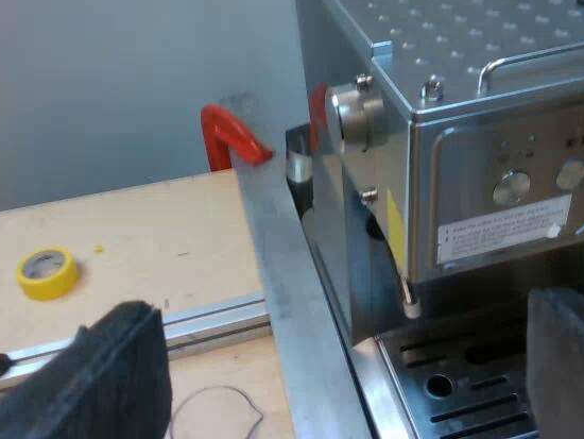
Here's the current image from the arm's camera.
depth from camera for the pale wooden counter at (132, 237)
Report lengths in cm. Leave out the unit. 70.1
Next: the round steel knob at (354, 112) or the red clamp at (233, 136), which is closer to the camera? round steel knob
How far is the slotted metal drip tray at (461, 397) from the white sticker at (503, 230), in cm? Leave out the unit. 20.2
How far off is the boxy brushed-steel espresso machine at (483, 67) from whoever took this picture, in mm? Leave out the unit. 264
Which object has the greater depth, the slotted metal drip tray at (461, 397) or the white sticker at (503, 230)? slotted metal drip tray
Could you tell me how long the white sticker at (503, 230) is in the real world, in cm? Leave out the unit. 6.3
